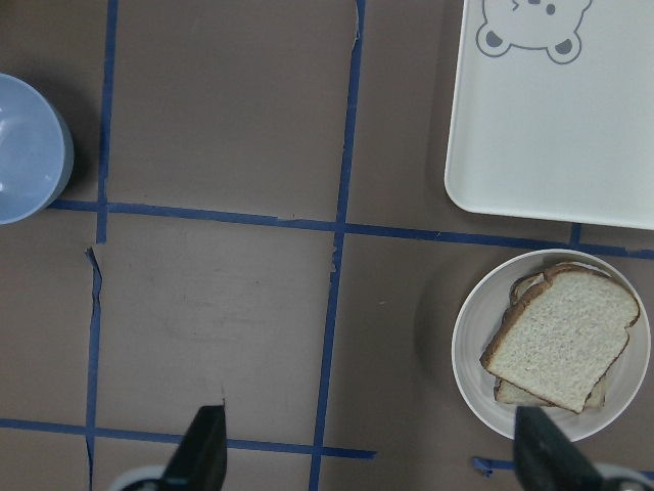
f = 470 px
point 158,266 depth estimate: 47.9cm
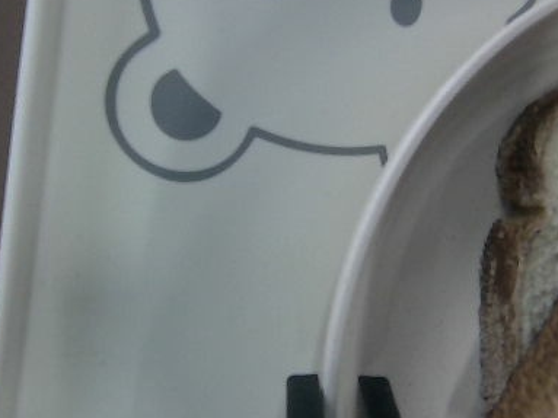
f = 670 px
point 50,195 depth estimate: 15.1cm
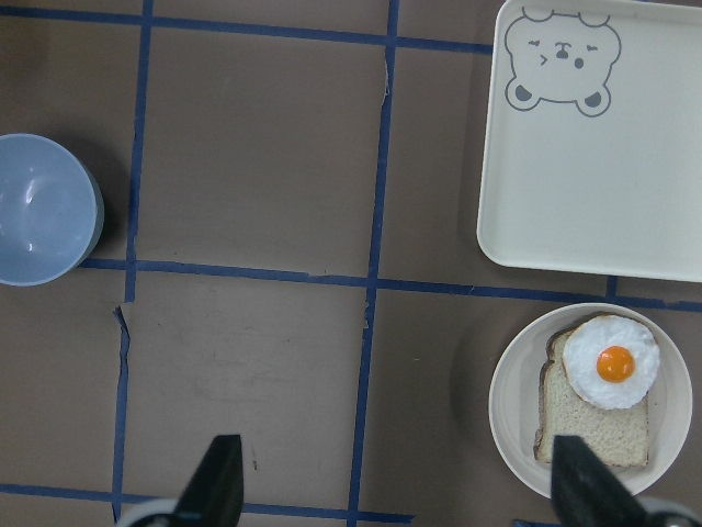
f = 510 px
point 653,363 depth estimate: 48.5cm
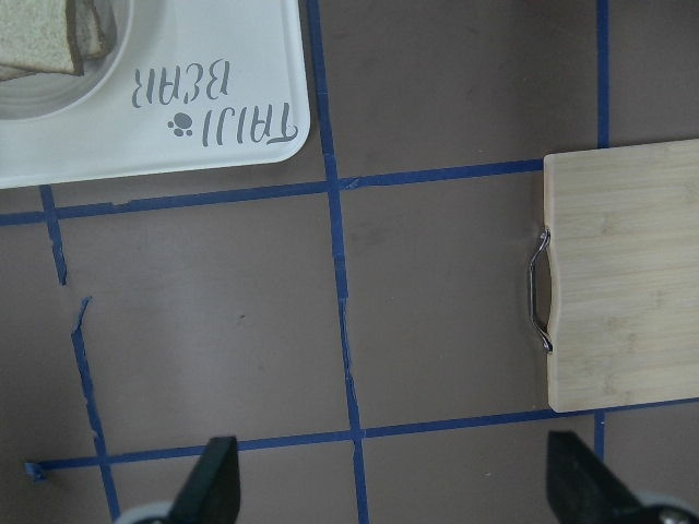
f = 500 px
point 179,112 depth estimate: 41.7cm
